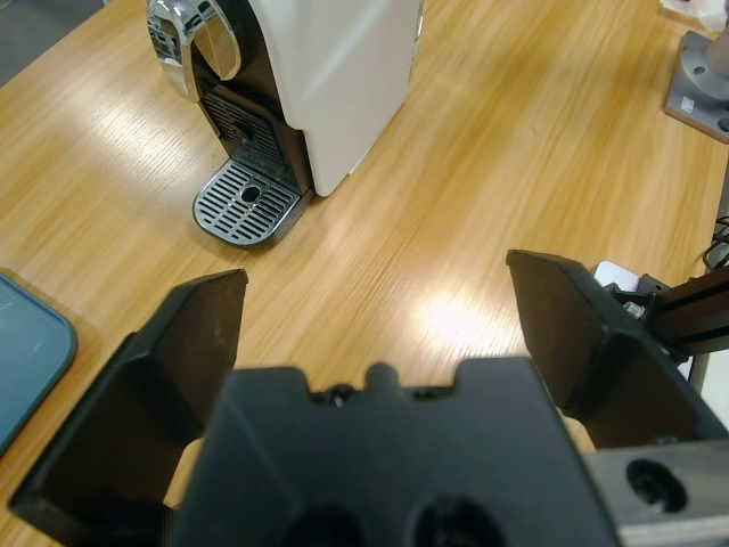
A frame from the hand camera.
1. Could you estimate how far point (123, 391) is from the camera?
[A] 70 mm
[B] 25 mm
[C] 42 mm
[A] 70 mm
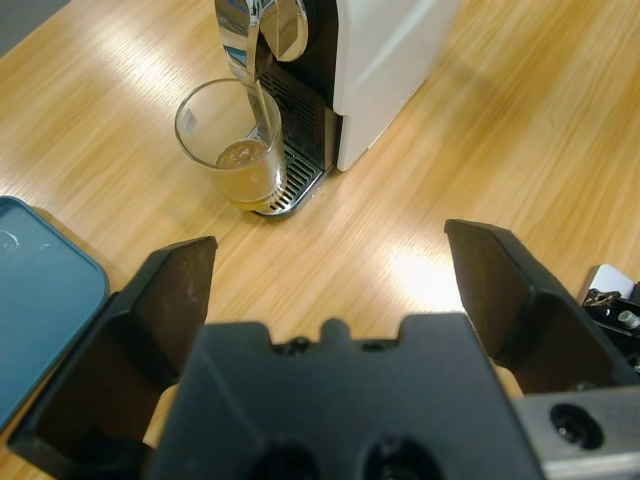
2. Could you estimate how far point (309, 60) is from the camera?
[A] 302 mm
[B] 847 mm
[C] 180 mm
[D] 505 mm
[C] 180 mm
